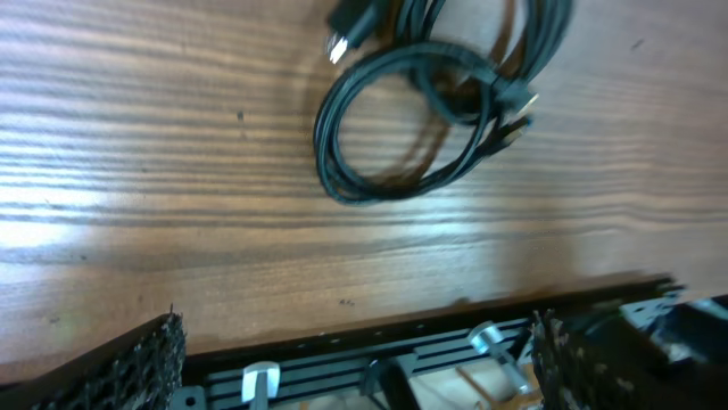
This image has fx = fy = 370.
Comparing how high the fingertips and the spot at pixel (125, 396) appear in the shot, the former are higher.
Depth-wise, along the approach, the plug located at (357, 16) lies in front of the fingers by 4.7 inches.
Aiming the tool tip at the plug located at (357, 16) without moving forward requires 0.1 inches to the left and 3.0 inches up.
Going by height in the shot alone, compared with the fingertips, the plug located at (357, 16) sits higher.
